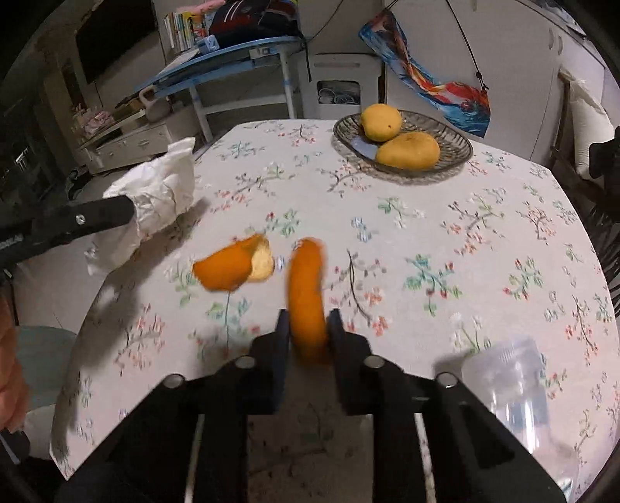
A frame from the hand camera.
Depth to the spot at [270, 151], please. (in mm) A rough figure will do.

About 243 mm

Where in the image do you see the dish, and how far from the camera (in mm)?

[457, 147], 195 mm

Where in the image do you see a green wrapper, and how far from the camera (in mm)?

Not found

